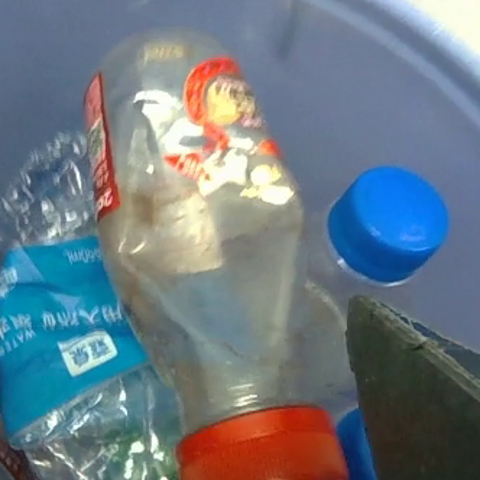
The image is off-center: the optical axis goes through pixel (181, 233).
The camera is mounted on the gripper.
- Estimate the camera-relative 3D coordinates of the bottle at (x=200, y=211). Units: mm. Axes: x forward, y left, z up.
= (175, -5, 6)
